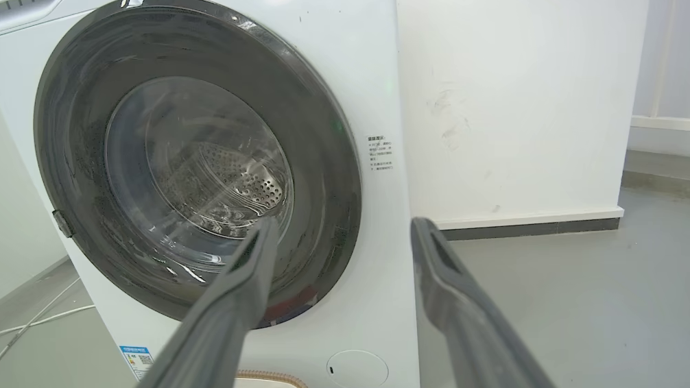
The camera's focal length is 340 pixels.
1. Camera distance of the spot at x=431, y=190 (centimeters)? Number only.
109.9
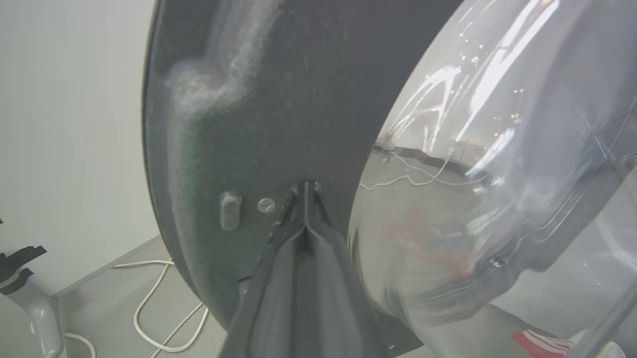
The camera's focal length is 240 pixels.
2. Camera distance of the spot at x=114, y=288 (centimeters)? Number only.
79.6
